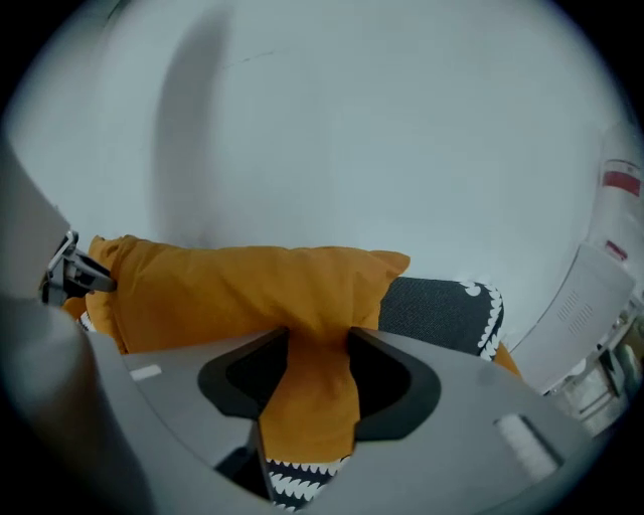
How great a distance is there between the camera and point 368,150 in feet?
0.58

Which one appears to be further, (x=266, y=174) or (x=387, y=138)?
(x=266, y=174)

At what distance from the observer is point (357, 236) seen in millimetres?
236

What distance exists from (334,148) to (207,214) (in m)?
0.27

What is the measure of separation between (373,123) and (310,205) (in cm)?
14.8

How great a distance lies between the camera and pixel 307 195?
21.9 centimetres

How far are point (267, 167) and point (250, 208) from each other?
7.6 centimetres

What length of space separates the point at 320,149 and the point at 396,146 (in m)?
0.10

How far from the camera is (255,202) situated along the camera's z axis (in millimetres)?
236

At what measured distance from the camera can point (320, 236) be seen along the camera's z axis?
0.25m

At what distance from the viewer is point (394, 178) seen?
18.7 cm

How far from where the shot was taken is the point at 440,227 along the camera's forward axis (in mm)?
204

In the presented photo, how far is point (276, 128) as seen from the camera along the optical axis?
0.586 ft

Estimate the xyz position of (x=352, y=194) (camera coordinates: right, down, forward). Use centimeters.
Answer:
(4.6, -8.8, 20.8)

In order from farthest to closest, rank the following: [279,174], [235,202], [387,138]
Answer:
[235,202] > [279,174] > [387,138]

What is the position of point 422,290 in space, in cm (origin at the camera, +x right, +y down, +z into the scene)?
(18.0, 6.2, 23.7)

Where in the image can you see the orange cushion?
(252, 293)
